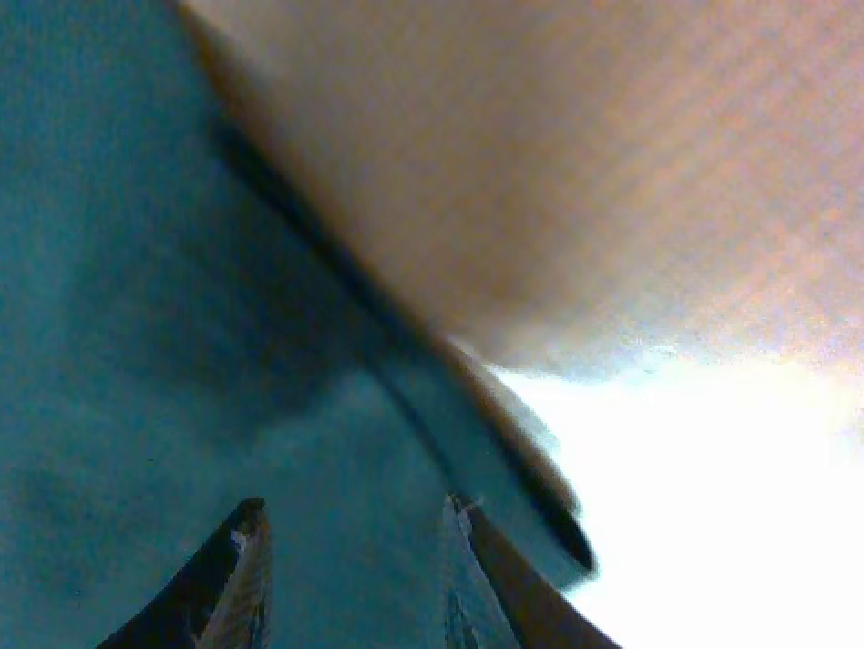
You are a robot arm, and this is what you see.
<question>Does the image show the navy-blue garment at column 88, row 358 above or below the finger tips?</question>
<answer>The navy-blue garment at column 88, row 358 appears above the finger tips in the image.</answer>
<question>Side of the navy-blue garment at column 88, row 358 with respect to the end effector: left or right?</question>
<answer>To reach the navy-blue garment at column 88, row 358, the hand has to go left.</answer>
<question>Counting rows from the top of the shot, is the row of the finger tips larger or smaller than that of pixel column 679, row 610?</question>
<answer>The row number is smaller for the finger tips.</answer>
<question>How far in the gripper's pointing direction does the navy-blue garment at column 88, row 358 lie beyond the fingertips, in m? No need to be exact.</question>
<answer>Measured along the approach axis, the fingertips are short of the navy-blue garment at column 88, row 358 by 0.07 m.</answer>
